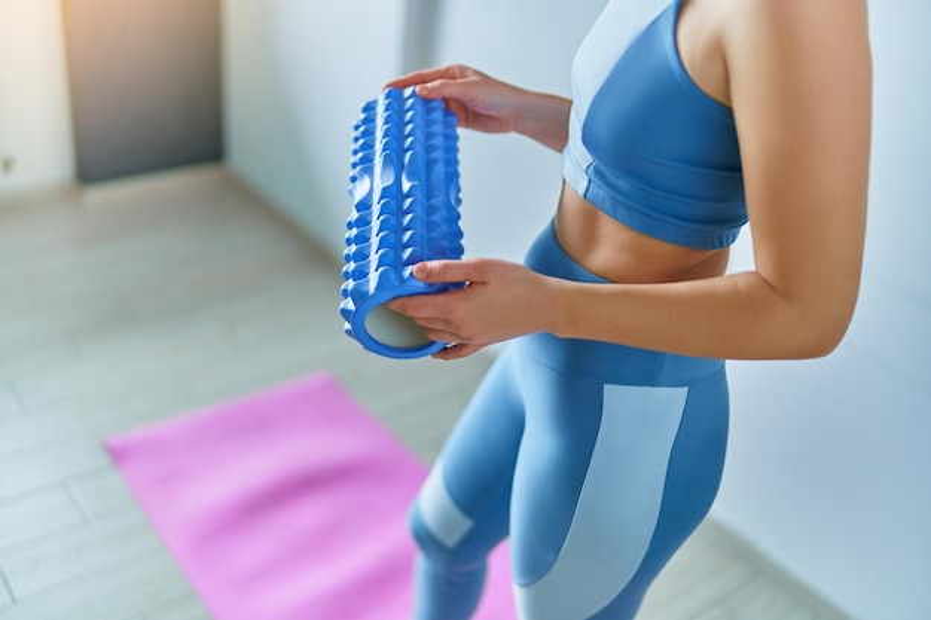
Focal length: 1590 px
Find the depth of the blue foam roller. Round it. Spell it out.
One hundred forty-three centimetres.
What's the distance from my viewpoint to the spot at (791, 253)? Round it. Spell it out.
One hundred twenty-nine centimetres.
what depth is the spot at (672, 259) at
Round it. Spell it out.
One hundred forty-six centimetres.
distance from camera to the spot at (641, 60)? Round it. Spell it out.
One hundred thirty-seven centimetres.
